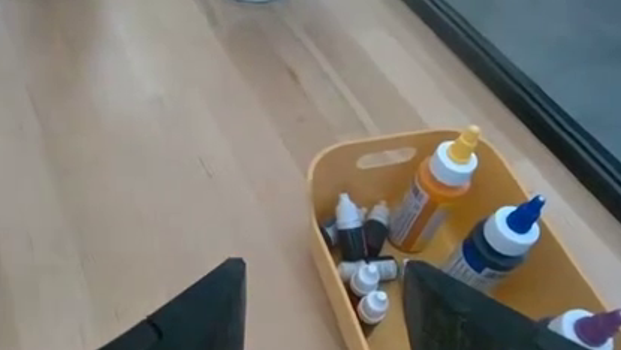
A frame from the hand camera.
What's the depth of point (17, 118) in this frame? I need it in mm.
394

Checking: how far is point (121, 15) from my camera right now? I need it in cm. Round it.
50

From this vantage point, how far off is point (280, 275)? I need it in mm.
349

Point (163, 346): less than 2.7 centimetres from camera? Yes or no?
No

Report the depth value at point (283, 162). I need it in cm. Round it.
42

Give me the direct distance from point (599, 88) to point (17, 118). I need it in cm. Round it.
231

